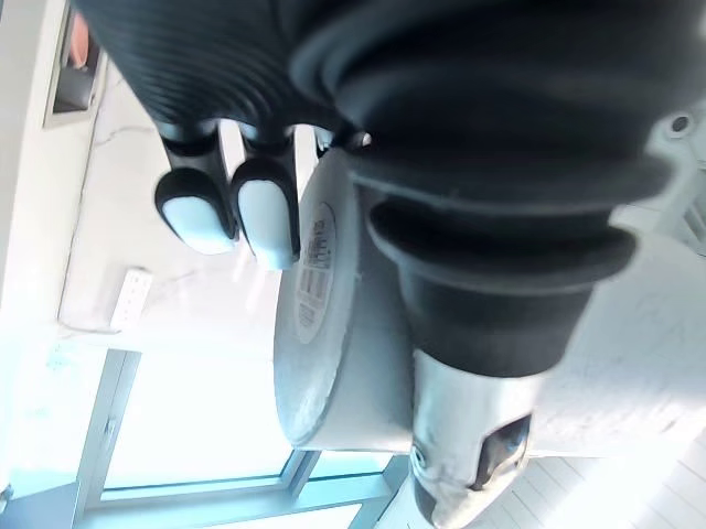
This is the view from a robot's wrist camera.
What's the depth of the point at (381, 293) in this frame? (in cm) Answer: I'd say 8.5 centimetres.
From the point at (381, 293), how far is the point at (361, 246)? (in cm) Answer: Roughly 1.3 centimetres.
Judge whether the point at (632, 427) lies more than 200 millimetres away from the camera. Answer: Nope.
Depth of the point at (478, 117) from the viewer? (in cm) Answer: Estimated at 4.8 centimetres.
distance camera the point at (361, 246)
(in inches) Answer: About 3.4 inches from the camera.
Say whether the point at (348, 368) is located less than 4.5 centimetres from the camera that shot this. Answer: Nope.
